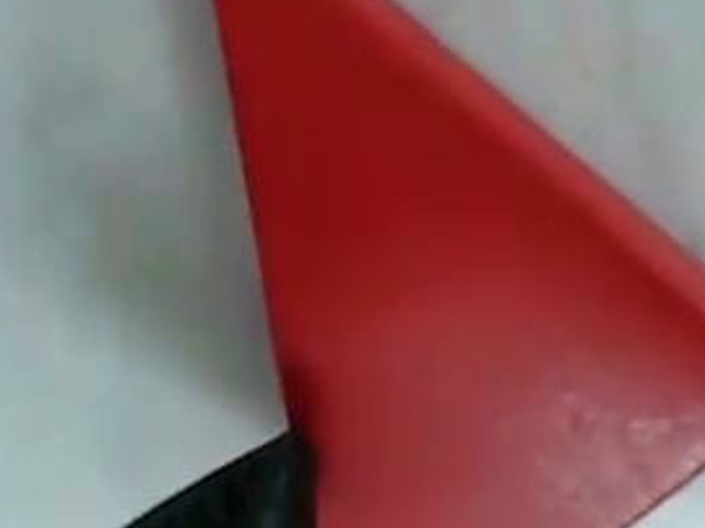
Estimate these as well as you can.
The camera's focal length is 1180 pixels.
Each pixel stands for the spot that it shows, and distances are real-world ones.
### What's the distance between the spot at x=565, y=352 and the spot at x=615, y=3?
1.3 inches

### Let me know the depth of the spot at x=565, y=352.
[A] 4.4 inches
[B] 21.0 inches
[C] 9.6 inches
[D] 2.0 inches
A

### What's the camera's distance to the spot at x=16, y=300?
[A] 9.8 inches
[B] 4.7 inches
B

